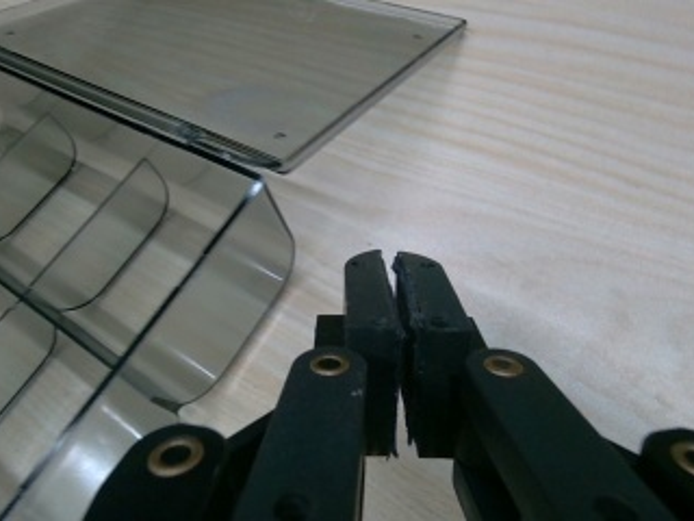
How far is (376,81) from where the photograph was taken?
196mm

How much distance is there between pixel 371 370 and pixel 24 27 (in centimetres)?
31.4

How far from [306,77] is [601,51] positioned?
118mm

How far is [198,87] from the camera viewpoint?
0.216 metres

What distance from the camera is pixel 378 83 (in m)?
0.195

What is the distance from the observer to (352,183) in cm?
17.3

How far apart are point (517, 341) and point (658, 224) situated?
5.8 centimetres

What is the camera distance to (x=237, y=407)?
142 millimetres

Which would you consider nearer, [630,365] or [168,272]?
[630,365]

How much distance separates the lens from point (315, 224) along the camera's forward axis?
0.551 ft

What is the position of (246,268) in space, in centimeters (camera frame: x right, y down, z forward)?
(-2.8, 0.2, 13.1)

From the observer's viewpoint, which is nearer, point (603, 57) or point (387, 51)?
point (603, 57)

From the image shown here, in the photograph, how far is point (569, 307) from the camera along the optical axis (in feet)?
0.449

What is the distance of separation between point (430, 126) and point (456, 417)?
5.08 inches

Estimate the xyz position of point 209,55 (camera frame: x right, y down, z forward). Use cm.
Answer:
(-6.6, -9.8, 22.6)

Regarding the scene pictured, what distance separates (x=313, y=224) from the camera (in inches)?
6.62

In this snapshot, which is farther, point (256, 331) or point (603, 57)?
point (603, 57)

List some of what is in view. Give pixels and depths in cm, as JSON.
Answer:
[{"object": "curved end wall", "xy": [239, 285], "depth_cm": 13.2}]
